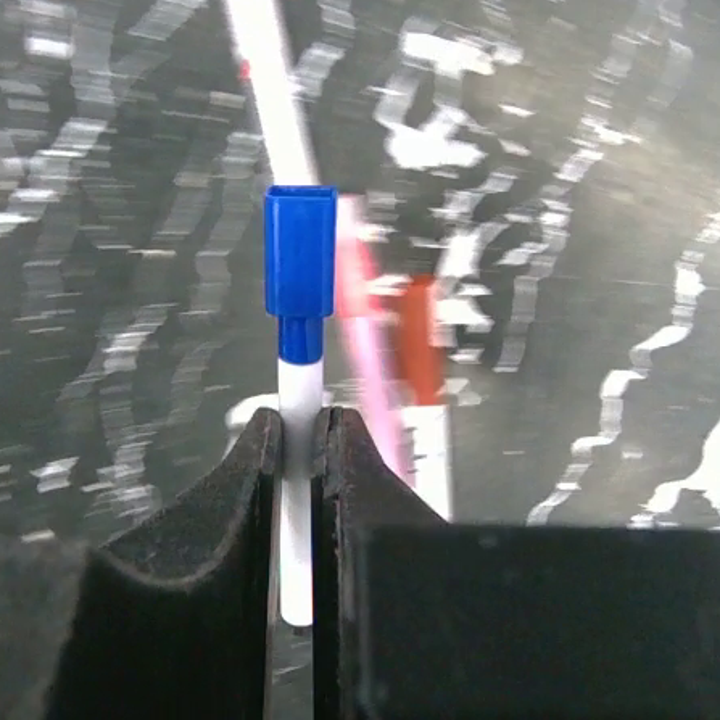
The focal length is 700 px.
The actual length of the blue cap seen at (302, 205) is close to 0.03 metres.
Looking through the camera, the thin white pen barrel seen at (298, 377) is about 0.14 metres away.
